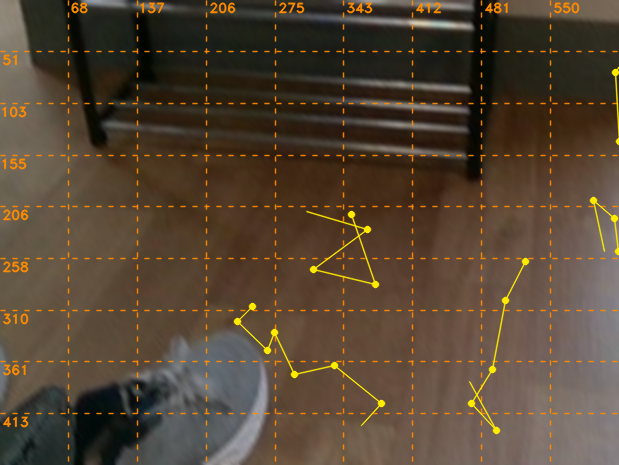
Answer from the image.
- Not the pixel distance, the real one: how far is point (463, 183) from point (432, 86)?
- Roughly 24.7 centimeters.
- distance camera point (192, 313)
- Roughly 91.7 centimeters.
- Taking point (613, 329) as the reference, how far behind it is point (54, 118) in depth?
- Roughly 41.3 centimeters.
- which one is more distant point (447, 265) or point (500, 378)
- Point (447, 265).
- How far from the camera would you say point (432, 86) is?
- Roughly 130.6 centimeters.
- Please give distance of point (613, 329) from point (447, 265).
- Roughly 18.7 centimeters.
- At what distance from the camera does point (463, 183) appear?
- Roughly 110.9 centimeters.
